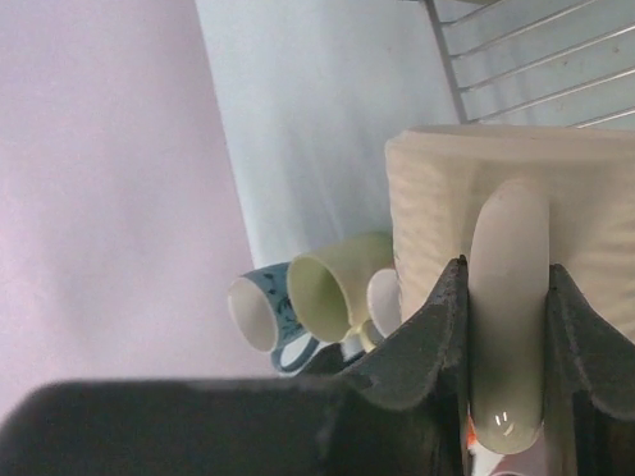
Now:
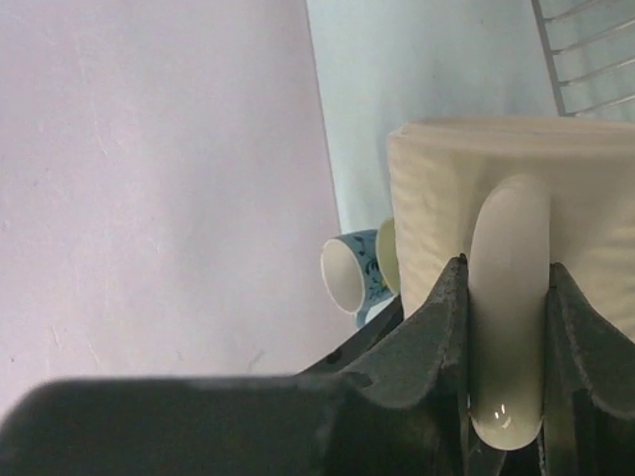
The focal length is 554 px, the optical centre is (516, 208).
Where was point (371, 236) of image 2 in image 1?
[283, 272]
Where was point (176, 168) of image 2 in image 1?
[54, 201]
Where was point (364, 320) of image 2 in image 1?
[280, 359]
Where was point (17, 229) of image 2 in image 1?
out of view
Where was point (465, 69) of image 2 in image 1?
[374, 97]
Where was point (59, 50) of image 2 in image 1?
out of view
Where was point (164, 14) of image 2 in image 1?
[27, 30]
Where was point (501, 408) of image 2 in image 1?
moved
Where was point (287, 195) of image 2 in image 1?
[190, 220]
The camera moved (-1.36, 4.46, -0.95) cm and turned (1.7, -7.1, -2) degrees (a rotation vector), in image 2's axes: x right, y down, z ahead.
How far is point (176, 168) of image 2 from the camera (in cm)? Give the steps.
Same point in image 1: (54, 201)
Lens distortion: too large to triangulate
Depth ≈ 67.2 cm
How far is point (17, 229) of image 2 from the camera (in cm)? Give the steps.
Same point in image 1: out of view, so can't triangulate
Depth ≈ 56.5 cm
